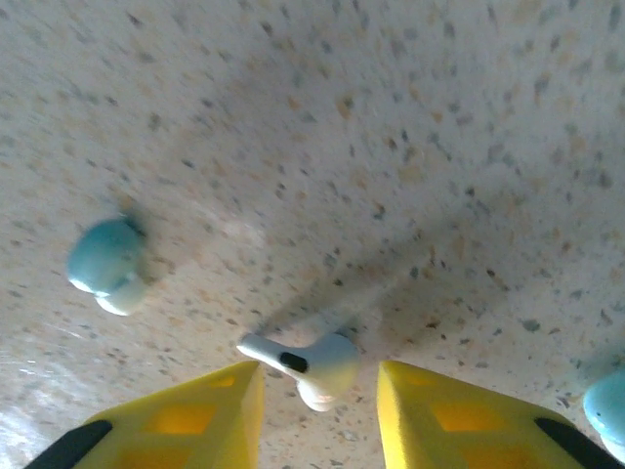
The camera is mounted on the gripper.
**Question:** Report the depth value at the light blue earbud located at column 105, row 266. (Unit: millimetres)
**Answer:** 98 millimetres

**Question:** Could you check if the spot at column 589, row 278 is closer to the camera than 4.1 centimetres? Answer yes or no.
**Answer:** no

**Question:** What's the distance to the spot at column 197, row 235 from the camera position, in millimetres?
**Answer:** 102 millimetres

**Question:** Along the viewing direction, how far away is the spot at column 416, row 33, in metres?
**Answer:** 0.075 metres

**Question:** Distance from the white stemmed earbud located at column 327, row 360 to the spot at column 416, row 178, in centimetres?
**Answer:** 5.1 centimetres

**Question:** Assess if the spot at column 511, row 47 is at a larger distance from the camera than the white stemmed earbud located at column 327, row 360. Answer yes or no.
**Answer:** no

